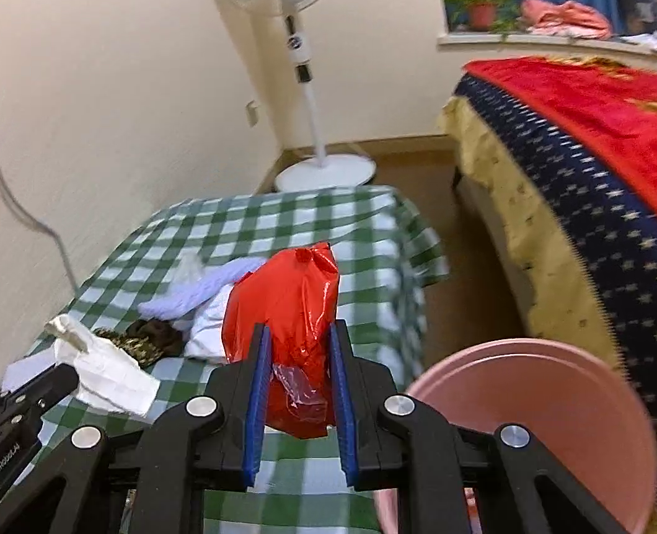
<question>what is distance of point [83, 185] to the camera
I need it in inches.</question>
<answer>It's 21.0 inches away.</answer>
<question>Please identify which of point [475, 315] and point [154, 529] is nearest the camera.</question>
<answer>Point [154, 529] is nearer.</answer>
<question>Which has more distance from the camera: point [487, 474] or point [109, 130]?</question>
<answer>That's point [109, 130].</answer>
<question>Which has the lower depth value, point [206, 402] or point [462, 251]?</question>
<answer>Point [206, 402] is nearer.</answer>
